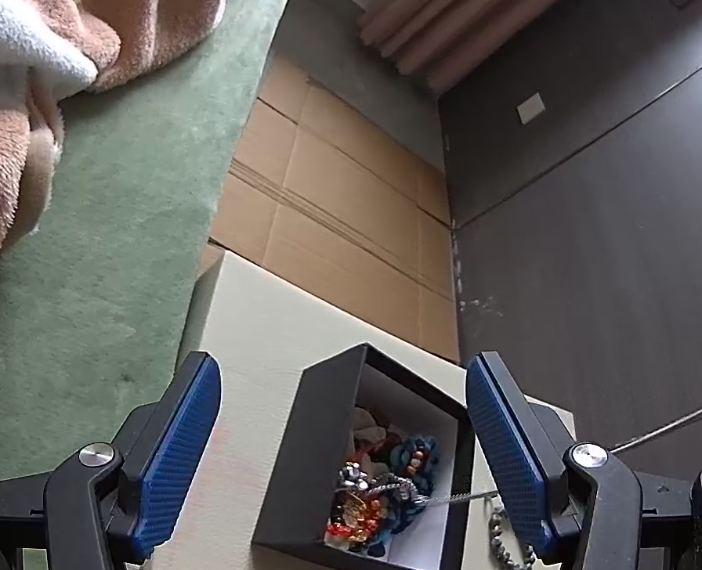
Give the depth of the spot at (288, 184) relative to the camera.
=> 40.5 inches.
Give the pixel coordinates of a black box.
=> (364, 473)
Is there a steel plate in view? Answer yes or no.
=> No.
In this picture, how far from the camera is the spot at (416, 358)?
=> 14.9 inches.
